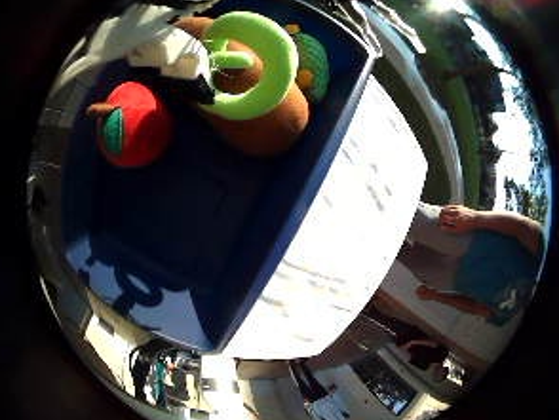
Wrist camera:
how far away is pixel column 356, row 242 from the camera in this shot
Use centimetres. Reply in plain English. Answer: Pixel column 356, row 242 sits 25.0 centimetres from the camera.
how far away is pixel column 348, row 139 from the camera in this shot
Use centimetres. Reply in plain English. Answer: Pixel column 348, row 139 sits 19.7 centimetres from the camera.
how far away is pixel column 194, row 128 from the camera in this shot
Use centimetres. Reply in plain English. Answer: Pixel column 194, row 128 sits 13.8 centimetres from the camera.
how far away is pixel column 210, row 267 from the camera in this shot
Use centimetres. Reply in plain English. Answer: Pixel column 210, row 267 sits 18.2 centimetres from the camera.
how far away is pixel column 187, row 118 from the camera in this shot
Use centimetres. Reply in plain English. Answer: Pixel column 187, row 118 sits 13.1 centimetres from the camera.
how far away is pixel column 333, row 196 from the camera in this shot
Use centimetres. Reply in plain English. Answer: Pixel column 333, row 196 sits 21.3 centimetres from the camera.
